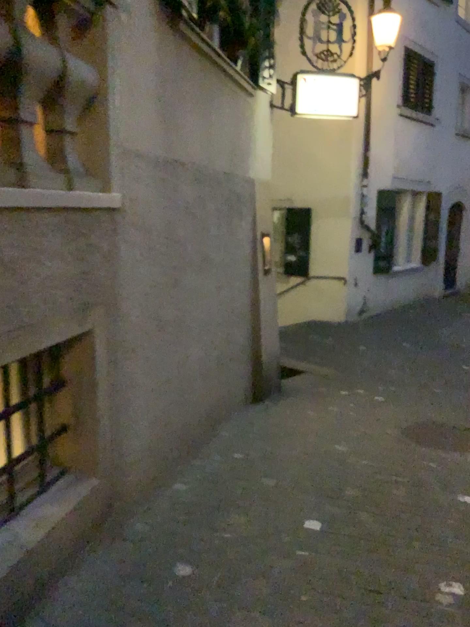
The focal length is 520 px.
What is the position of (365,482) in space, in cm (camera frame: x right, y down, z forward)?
(83, 112, 333)

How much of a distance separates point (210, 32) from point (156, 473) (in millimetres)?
2783

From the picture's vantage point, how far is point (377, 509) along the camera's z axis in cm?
297

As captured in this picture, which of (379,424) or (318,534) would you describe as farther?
(379,424)

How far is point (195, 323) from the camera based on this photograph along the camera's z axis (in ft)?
12.0

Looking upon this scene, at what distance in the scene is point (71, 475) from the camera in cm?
228

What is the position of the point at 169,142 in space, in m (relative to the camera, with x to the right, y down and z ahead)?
(-0.37, -0.93, 2.96)

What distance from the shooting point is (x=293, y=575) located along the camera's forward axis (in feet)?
7.45

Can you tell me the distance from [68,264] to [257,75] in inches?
139

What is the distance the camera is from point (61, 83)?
1999 mm

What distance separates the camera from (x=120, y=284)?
8.07ft

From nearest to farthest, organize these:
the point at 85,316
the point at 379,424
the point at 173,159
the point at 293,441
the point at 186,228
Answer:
1. the point at 85,316
2. the point at 173,159
3. the point at 186,228
4. the point at 293,441
5. the point at 379,424

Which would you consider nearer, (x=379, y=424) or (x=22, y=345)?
(x=22, y=345)

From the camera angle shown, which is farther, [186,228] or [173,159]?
[186,228]

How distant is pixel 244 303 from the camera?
4.96m

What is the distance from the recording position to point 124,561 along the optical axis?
2291mm

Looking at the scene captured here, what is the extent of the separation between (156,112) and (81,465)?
1803 millimetres

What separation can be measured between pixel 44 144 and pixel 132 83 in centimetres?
61

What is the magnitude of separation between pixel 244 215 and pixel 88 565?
3.29 metres

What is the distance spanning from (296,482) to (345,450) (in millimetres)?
778

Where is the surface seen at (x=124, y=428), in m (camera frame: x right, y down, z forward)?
(-0.54, 0.61, 2.60)

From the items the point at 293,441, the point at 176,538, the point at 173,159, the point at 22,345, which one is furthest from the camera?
the point at 293,441

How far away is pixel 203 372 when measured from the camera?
389cm
